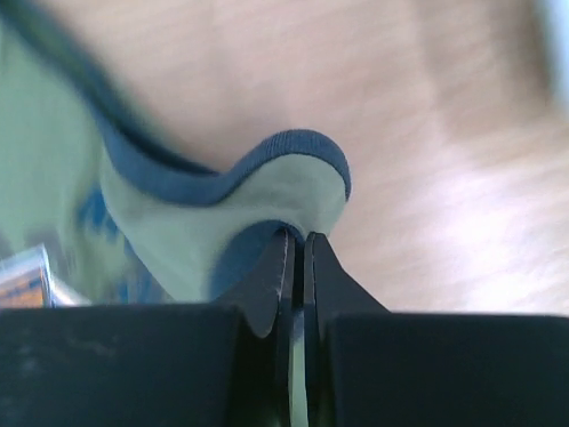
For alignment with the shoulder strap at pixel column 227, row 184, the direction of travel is left.
